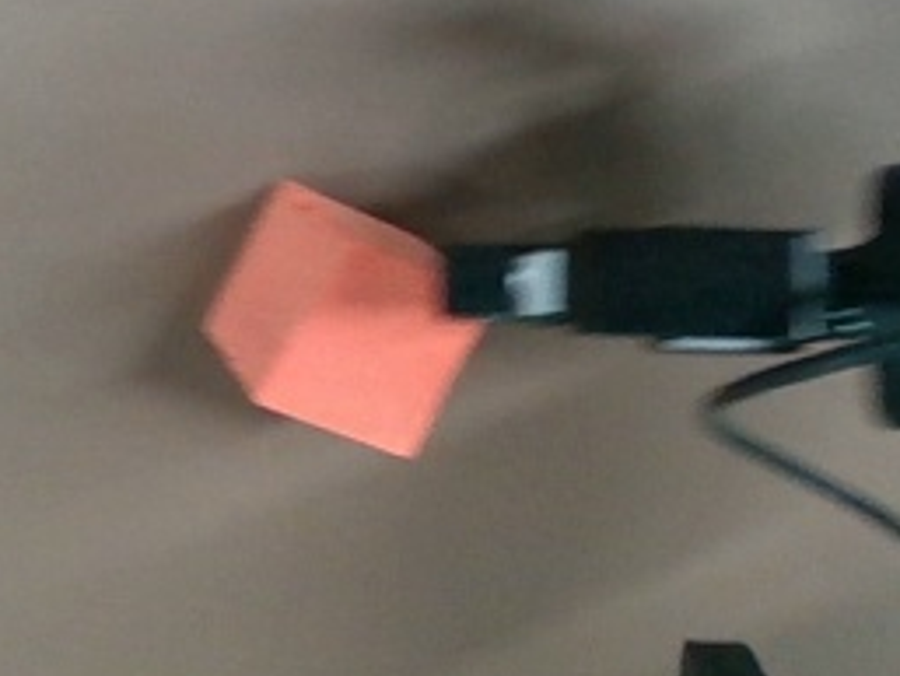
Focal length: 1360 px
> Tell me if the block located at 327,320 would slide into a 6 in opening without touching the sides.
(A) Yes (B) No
A
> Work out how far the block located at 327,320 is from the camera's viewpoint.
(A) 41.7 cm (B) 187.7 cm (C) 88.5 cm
A
